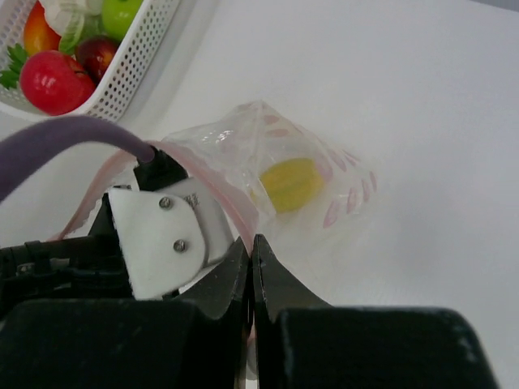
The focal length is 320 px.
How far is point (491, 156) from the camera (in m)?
0.382
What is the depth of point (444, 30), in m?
0.428
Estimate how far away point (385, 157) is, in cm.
40.4
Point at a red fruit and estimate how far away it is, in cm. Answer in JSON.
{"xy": [54, 83], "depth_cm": 37.9}
